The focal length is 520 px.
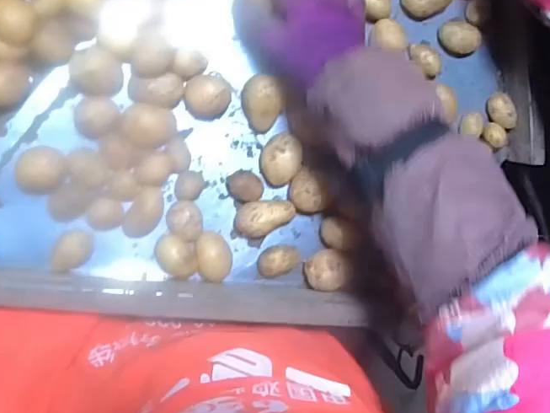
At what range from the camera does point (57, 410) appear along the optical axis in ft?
1.37

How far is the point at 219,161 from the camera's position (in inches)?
20.58

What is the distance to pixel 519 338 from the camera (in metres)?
0.29

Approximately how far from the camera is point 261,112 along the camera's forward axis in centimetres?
53.5

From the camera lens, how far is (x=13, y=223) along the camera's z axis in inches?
18.90
